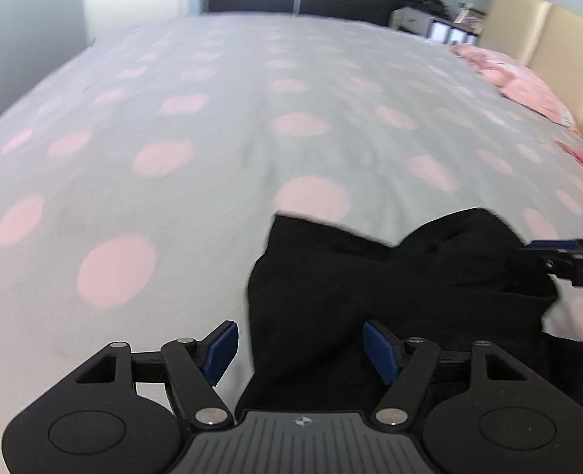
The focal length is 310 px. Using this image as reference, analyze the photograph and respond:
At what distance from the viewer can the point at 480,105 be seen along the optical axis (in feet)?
1.971

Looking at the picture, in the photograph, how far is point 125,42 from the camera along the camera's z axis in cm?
70.0

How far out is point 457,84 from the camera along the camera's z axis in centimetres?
68.5

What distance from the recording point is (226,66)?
517mm

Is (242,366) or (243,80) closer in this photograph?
(242,366)

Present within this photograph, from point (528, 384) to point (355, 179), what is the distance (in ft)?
0.913

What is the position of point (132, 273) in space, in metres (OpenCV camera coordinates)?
(-0.124, 0.027, 0.212)

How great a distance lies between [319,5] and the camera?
1.668 metres

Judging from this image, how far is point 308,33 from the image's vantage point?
0.809 m

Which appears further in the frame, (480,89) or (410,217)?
(480,89)

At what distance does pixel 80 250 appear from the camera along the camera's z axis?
0.216 metres

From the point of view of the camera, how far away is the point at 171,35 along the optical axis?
2.356ft

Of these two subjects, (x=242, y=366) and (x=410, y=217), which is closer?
(x=242, y=366)

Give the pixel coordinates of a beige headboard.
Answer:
(567, 61)

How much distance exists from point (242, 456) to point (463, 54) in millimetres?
1509

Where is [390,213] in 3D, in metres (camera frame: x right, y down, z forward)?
(0.096, -0.023, 0.286)

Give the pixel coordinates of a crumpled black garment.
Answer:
(404,283)

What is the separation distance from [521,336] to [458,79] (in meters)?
0.864

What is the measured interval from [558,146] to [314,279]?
88.3cm
